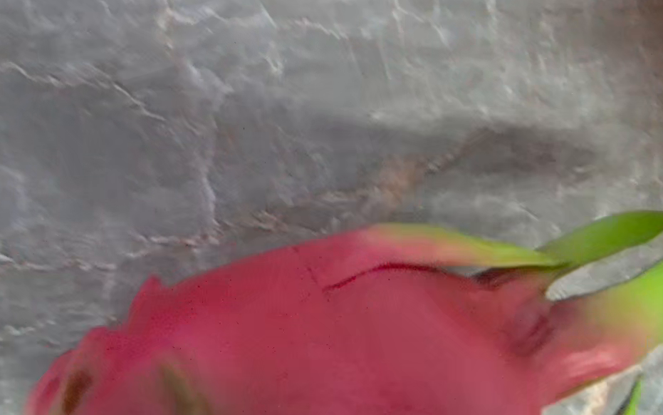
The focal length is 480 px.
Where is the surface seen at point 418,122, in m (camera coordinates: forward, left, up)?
(0.171, -0.028, 0.025)

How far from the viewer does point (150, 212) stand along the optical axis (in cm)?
14.1

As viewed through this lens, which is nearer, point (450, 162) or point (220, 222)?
point (220, 222)

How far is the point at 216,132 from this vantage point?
0.487 feet

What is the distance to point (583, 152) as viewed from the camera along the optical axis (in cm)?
19.1

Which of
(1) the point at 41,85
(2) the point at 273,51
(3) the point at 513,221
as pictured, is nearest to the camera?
(1) the point at 41,85

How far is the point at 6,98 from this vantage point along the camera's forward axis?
130 mm

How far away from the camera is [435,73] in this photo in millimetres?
173

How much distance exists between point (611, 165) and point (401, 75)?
8.7 centimetres

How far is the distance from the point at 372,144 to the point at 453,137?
2.9 cm

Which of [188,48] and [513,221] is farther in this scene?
[513,221]

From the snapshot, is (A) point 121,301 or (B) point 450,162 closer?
(A) point 121,301

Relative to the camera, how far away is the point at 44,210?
131 mm

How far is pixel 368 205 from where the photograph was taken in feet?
0.54

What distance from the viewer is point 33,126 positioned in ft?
0.43

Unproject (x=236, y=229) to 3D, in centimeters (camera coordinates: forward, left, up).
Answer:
(14.9, 3.0, -0.7)

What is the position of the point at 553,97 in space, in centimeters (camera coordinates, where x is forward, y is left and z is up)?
(18.7, -7.6, 3.4)

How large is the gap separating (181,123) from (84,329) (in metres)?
0.07

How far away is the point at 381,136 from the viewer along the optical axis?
0.545 feet

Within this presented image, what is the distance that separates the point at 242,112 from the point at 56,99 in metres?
0.05

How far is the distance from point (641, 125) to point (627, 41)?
2.9 centimetres

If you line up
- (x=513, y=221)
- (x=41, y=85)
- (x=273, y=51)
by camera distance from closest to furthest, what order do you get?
(x=41, y=85) → (x=273, y=51) → (x=513, y=221)

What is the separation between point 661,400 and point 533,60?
0.14 meters
